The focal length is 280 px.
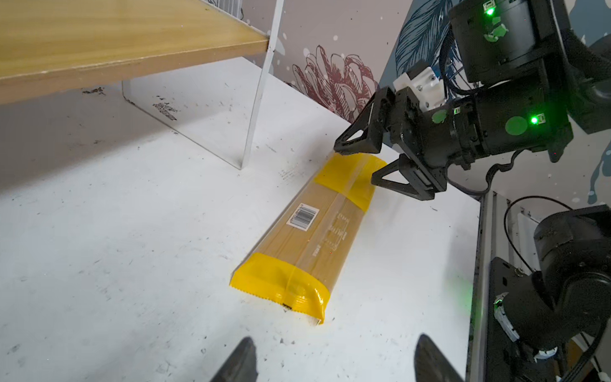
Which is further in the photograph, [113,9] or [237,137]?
[237,137]

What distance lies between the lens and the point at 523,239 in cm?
45.5

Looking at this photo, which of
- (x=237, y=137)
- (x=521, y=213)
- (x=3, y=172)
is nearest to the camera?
(x=3, y=172)

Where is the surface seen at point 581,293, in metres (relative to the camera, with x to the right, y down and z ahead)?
(0.230, 0.080, 0.212)

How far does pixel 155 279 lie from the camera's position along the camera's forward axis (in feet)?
0.84

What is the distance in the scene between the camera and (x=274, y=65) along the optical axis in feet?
2.41

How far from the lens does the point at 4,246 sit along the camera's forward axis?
9.68 inches

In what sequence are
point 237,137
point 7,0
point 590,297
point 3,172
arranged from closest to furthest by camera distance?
1. point 7,0
2. point 590,297
3. point 3,172
4. point 237,137

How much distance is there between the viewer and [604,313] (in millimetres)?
210

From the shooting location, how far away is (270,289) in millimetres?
265

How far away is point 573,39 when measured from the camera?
0.583ft

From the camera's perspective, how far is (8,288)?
22.6cm

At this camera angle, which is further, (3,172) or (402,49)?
(402,49)

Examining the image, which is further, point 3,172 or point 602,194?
point 602,194

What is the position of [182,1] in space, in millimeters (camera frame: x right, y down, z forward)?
(-119, -174, 289)

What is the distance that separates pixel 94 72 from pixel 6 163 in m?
0.22

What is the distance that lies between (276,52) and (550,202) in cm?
68.4

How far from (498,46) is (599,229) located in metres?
0.18

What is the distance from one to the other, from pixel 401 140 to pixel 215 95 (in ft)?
1.22

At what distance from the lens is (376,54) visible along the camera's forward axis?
0.57 metres

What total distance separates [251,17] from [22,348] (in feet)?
2.35

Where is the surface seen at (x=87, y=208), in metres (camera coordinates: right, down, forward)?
(-0.203, 0.015, 0.288)
